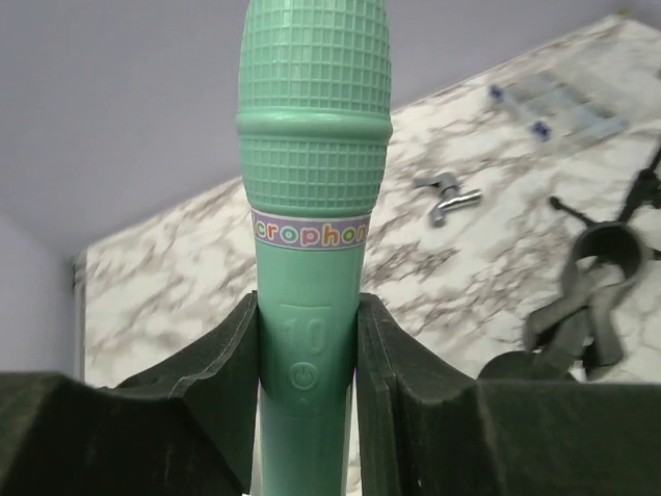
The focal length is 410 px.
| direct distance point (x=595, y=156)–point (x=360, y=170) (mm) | 633 |
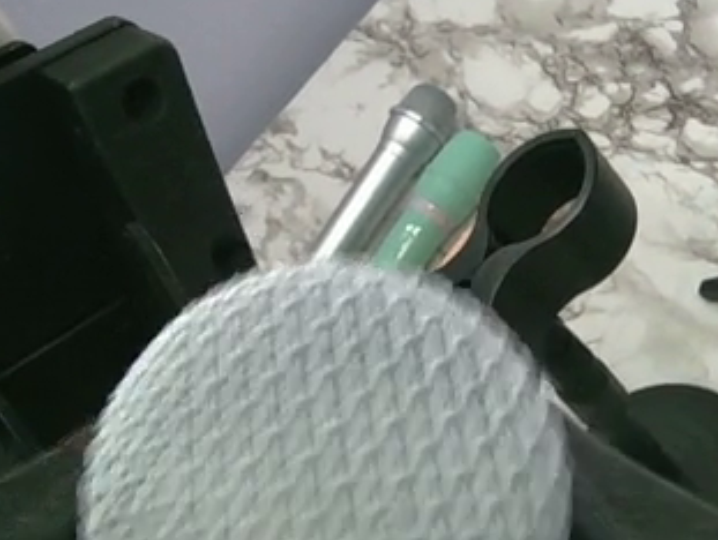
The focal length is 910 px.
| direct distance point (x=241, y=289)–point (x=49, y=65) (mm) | 74 |
